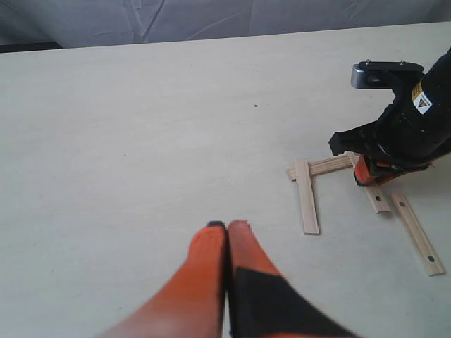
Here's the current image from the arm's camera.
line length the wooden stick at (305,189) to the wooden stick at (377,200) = 3.8 inches.
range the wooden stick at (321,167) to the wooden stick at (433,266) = 6.9 inches.
